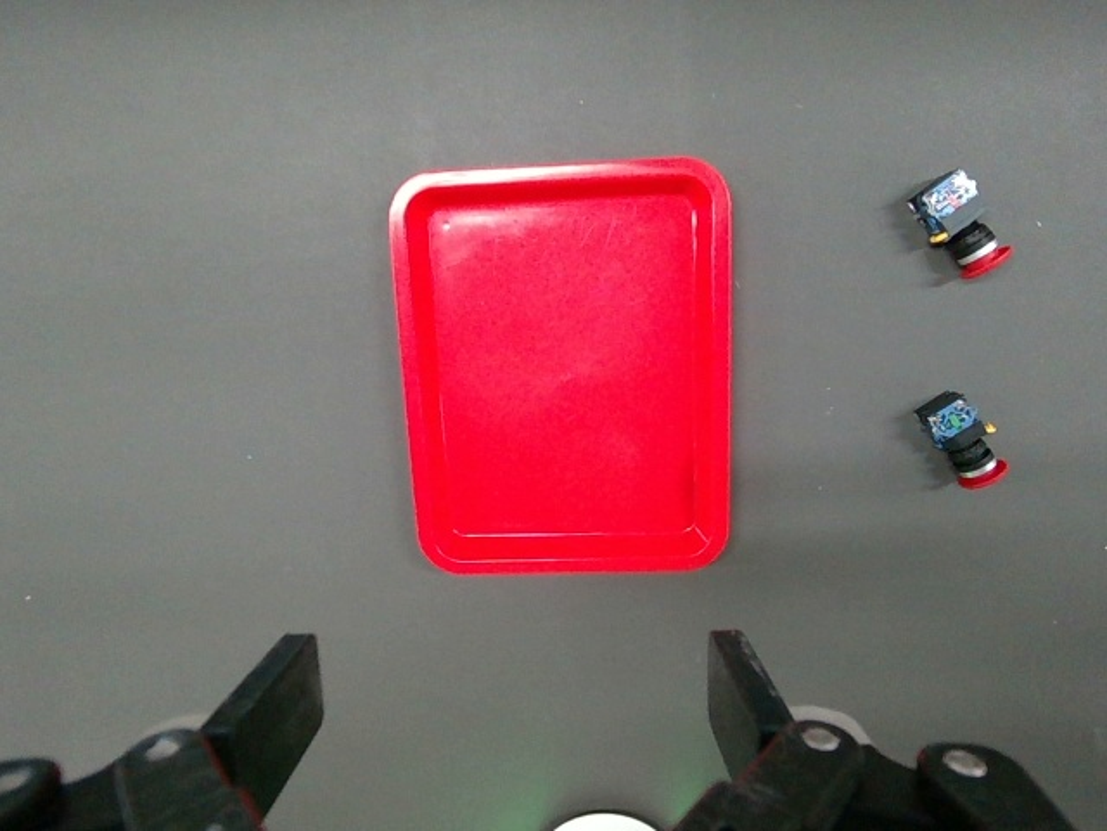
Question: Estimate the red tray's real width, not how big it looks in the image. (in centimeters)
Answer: Around 26.9 centimetres

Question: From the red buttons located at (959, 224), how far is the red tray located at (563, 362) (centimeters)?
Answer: Around 32.1 centimetres

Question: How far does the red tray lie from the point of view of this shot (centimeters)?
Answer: Around 56.5 centimetres

